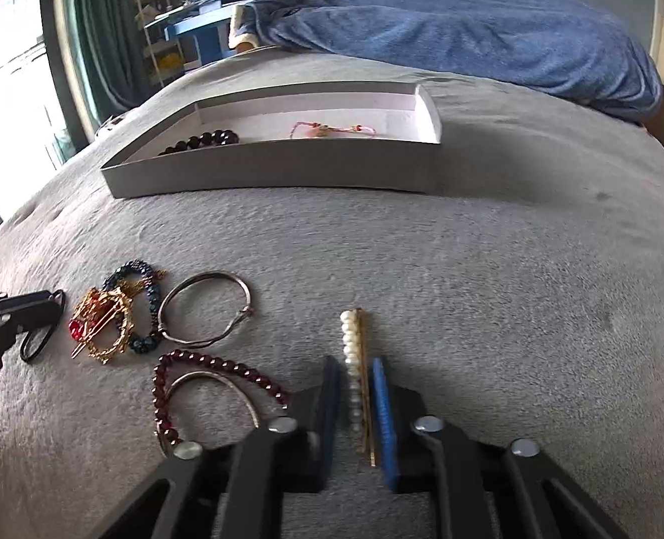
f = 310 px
Out of the spot at pixel (453, 380) and the spot at pixel (325, 202), which one is the farther away? The spot at pixel (325, 202).
Out of the spot at pixel (535, 388) and the spot at pixel (351, 306), which one is the farther away? The spot at pixel (351, 306).
Out of the spot at pixel (288, 276) and the spot at pixel (597, 204), which one is the farther away? The spot at pixel (597, 204).
